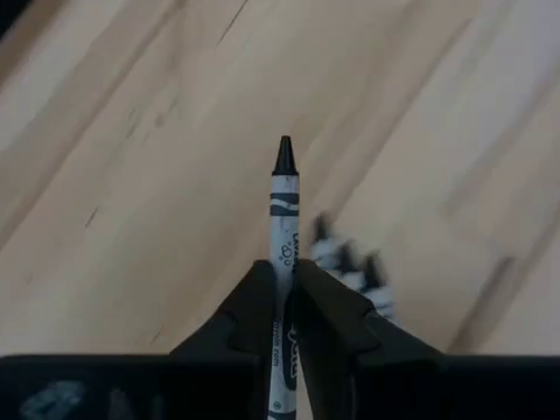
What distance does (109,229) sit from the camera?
15.6 cm

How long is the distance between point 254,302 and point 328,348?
0.055 feet

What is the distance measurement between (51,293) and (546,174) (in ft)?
0.673

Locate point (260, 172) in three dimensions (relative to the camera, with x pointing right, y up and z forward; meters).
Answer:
(-0.008, 0.016, 0.157)

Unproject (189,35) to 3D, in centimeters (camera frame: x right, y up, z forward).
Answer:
(-4.1, 7.9, 16.9)

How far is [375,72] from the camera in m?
0.163

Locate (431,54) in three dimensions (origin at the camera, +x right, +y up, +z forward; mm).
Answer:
(63, 65, 163)

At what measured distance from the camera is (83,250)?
0.507ft

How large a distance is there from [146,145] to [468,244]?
0.451 feet

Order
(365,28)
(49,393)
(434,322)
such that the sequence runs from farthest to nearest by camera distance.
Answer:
(365,28), (434,322), (49,393)

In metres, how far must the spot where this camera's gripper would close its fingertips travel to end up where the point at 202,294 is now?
0.054

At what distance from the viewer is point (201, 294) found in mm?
150

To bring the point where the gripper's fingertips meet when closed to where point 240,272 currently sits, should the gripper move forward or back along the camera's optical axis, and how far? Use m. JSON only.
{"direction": "forward", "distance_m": 0.041}

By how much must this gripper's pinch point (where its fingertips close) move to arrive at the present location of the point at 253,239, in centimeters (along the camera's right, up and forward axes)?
(-1.4, 0.8, 4.3)

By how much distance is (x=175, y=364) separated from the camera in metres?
0.034

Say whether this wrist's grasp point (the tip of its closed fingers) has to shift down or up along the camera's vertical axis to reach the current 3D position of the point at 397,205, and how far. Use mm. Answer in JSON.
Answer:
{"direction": "up", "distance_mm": 22}

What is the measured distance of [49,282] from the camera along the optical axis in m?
0.153

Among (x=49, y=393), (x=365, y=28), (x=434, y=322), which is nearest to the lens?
(x=49, y=393)

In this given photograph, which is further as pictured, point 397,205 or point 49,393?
point 397,205

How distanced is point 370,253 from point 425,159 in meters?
0.044

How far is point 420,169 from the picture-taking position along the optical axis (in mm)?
155

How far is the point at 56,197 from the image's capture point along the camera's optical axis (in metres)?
0.159

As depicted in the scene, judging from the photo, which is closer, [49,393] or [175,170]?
[49,393]

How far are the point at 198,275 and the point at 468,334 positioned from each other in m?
0.105

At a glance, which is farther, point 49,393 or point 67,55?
point 67,55

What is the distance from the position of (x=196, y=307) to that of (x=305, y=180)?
6.7 cm

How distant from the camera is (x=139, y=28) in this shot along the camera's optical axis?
17.1cm
